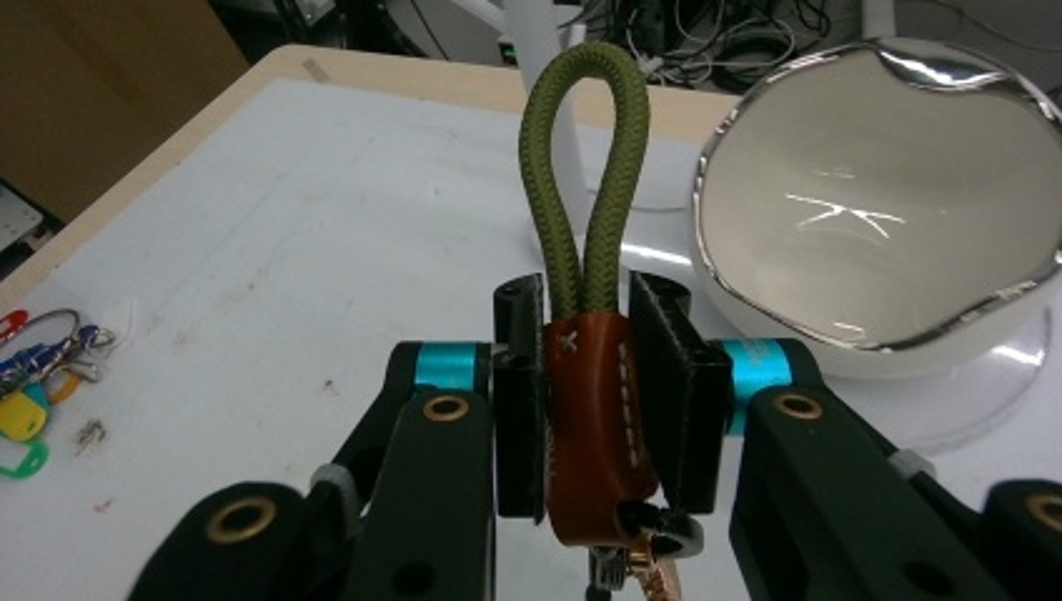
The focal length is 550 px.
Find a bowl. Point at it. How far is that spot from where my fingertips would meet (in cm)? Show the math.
Where the fingertips would meet: pixel (573, 331), depth ~ 11.2 cm
Bowl: pixel (875, 219), depth ~ 25.5 cm
Ahead = object depth - fingertip depth = 25.5 - 11.2 = 14.3 cm
Right of the fingertips ~ 15.4 cm
Down from the fingertips ~ -4.5 cm
Distance = sqrt(ahead**2 + right**2 + down**2) = sqrt(14.3**2 + 15.4**2 + (-4.5)**2) = 21.5 cm
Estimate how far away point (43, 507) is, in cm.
30.8
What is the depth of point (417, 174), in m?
0.407
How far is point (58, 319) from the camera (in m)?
0.401
